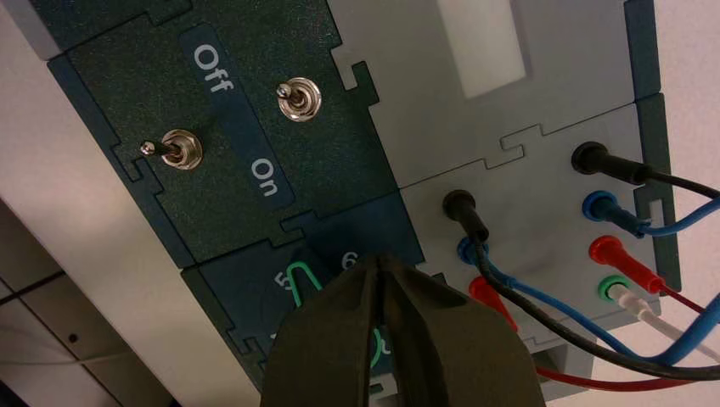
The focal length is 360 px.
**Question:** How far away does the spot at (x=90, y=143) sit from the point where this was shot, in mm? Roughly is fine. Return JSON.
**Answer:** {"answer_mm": 234}

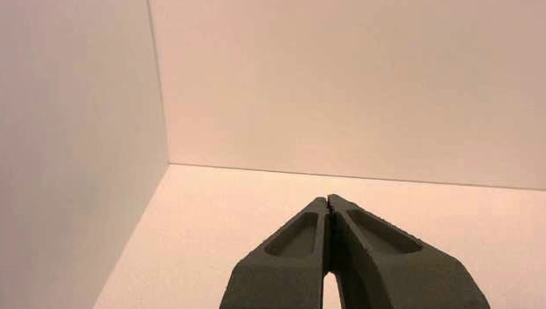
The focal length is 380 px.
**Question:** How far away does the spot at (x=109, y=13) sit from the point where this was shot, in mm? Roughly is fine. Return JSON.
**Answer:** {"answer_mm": 498}

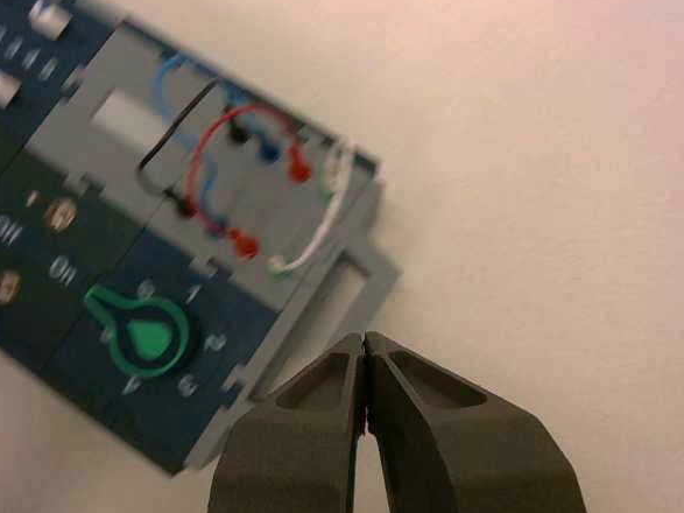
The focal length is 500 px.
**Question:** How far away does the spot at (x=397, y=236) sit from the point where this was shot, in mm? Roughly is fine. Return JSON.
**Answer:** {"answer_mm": 386}

